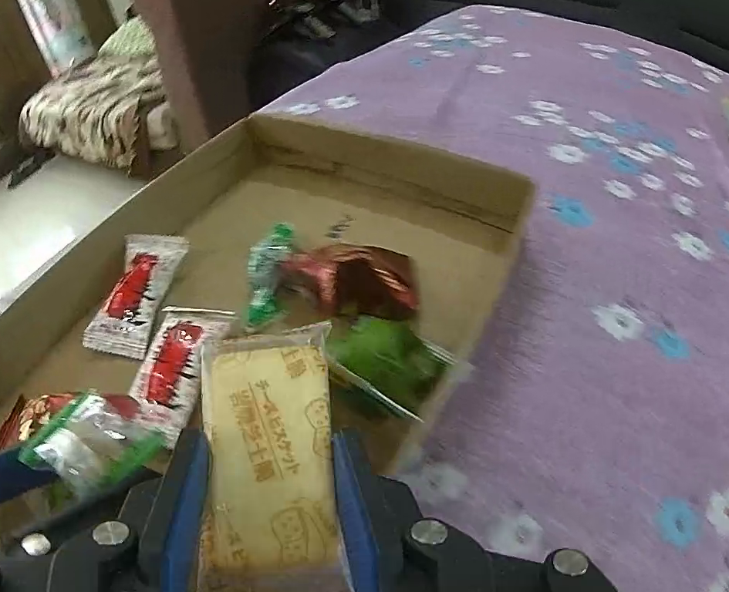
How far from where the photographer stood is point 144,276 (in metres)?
0.23

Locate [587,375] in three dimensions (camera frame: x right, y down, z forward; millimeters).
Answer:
(104, 34, 200)

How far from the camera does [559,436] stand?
0.596 ft

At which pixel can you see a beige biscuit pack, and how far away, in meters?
[273, 468], 0.114 meters

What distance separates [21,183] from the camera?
6.872 feet

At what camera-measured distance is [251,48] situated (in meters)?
1.25

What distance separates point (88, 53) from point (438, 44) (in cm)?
306.5

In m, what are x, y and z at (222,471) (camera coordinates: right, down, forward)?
(-0.036, 0.046, 0.113)

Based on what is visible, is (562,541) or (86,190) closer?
(562,541)

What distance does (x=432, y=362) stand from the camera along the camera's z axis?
0.652 feet

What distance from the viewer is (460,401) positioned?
0.646ft

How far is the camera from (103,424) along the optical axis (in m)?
0.13

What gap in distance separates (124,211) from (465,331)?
203mm

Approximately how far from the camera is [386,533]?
0.08 meters

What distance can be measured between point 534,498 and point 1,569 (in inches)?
6.81

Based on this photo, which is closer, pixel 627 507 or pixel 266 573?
pixel 266 573

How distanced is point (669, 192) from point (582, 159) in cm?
7.0

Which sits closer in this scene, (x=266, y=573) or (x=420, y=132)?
(x=266, y=573)
